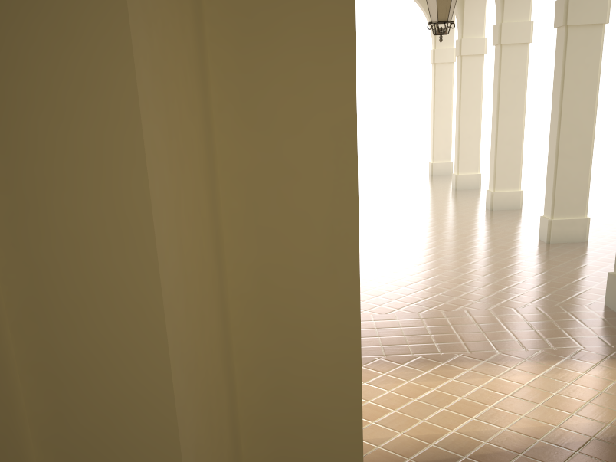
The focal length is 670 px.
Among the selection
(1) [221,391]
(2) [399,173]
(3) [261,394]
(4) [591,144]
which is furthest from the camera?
(2) [399,173]

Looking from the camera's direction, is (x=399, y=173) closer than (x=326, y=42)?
No

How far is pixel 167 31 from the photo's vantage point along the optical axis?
1512mm

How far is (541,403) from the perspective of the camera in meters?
5.77

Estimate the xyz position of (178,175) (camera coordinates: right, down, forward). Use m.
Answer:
(-0.29, -0.12, 1.52)

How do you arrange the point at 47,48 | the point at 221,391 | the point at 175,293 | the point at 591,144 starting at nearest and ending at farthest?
the point at 47,48 → the point at 175,293 → the point at 221,391 → the point at 591,144

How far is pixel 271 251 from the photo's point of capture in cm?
227

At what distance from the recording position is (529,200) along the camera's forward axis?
17.2m

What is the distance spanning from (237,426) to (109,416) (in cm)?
104

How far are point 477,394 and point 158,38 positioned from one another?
17.4 ft

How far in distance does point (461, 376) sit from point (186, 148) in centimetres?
535

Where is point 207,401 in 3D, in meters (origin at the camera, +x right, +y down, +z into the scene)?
(-0.26, 0.44, 1.69)

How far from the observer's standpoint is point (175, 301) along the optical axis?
1.39 m

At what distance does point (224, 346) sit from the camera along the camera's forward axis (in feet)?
6.90

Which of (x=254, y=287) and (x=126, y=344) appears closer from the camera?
(x=126, y=344)

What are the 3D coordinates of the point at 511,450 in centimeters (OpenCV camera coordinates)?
(157, 168, 498)

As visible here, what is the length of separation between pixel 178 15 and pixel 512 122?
1490cm

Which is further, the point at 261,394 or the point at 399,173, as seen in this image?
the point at 399,173

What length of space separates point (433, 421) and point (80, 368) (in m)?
4.68

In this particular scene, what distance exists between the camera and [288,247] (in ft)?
7.44

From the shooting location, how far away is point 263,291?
7.53 feet

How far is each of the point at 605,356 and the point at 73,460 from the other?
258 inches

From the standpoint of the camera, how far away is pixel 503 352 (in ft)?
23.1
